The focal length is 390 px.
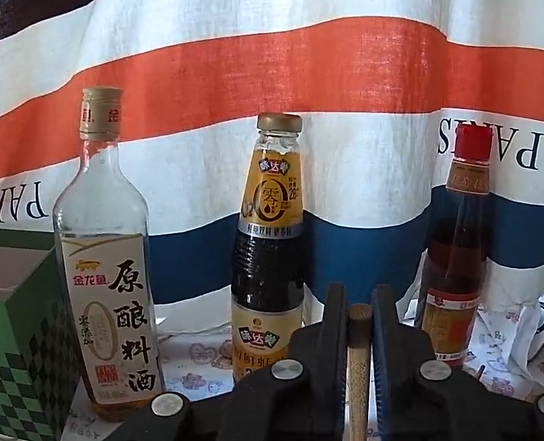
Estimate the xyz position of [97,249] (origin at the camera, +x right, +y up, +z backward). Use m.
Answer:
(-0.119, -0.021, -0.241)

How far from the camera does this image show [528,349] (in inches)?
13.86

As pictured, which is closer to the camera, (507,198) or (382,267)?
(382,267)

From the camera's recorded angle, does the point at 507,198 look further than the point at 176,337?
No

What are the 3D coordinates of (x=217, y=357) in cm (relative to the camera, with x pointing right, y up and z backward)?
(-6.1, -14.1, -38.1)

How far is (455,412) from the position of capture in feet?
0.197

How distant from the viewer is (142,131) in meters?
0.277

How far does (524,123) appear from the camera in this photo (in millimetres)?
276

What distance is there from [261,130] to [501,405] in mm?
247

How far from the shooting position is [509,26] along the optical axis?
0.875 feet

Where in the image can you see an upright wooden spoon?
[358, 404]

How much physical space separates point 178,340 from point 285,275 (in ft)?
0.526

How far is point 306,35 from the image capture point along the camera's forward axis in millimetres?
259

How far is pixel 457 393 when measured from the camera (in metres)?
0.066

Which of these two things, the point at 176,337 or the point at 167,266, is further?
the point at 176,337

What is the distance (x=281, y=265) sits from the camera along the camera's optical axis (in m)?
0.290

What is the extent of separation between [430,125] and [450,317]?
188mm

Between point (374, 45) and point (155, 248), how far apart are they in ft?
0.741
